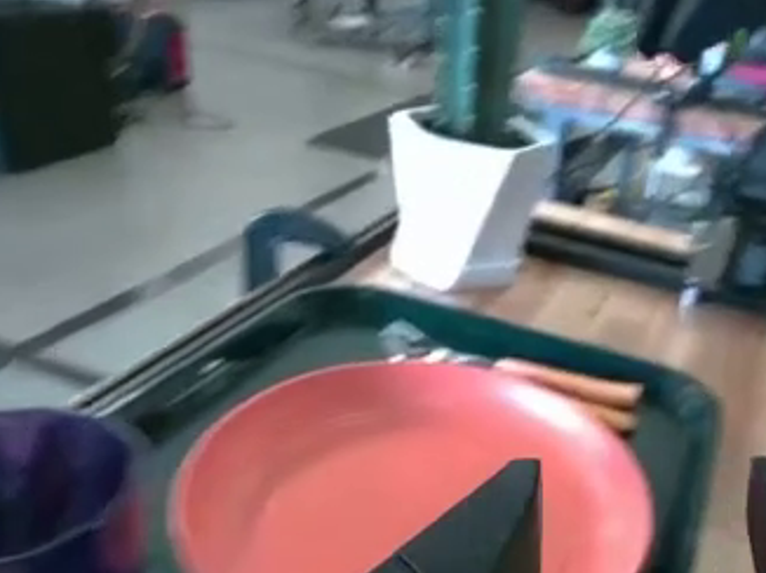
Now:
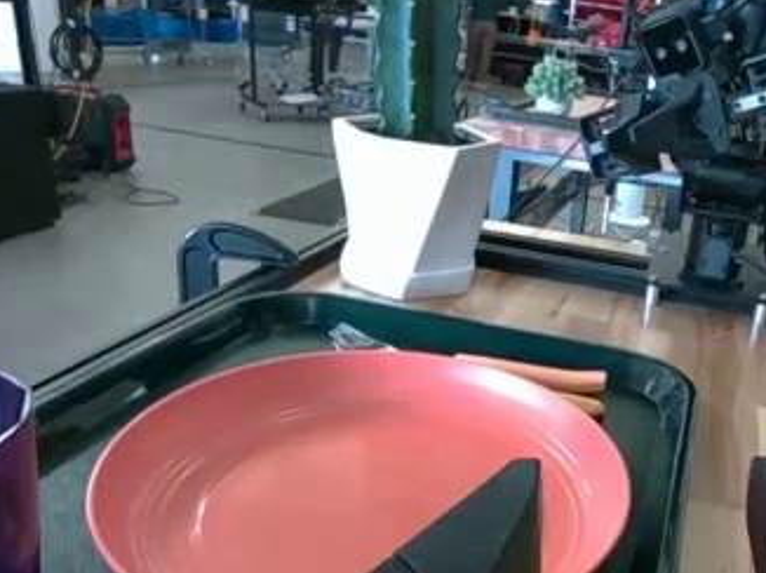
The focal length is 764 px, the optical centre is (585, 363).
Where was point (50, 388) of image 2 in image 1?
[135, 383]
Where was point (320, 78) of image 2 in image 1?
[375, 2]
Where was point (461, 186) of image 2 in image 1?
[515, 187]
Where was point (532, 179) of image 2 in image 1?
[581, 132]
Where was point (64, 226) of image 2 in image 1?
[122, 147]
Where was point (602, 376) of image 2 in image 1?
[635, 392]
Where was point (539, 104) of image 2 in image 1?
[593, 58]
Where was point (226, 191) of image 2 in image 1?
[278, 117]
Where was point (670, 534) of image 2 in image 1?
[688, 562]
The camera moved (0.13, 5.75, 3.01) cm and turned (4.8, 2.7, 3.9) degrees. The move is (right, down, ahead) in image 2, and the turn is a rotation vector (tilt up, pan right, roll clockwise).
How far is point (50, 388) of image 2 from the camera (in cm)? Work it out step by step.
Same point in image 1: (135, 383)
Lens distortion: small
Without the rotation = (135, 383) rotated by (-4.8, -2.7, -3.9) degrees = (86, 482)
Shift in y = 482 - 388 = 94 px
Pixels from centre = 482 - 363 = 119 px
Depth = (focal length * move down - pixels from centre * move ahead) / shift = (764 * 5.75 - 119 * 3.01) / 94 = (4393 - 358.19) / 94 = 4034.81 / 94 = 42.9 cm
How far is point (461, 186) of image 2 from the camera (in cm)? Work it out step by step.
Same point in image 1: (515, 187)
Lens distortion: small
Without the rotation = (515, 187) rotated by (-4.8, -2.7, -3.9) degrees = (470, 259)
Shift in y = 259 - 186 = 73 px
Pixels from centre = 259 - 363 = -104 px
Depth = (focal length * move down - pixels from centre * move ahead) / shift = (764 * 5.75 - (-104) * 3.01) / 73 = (4393 - (-313.04)) / 73 = 4706.04 / 73 = 64.5 cm
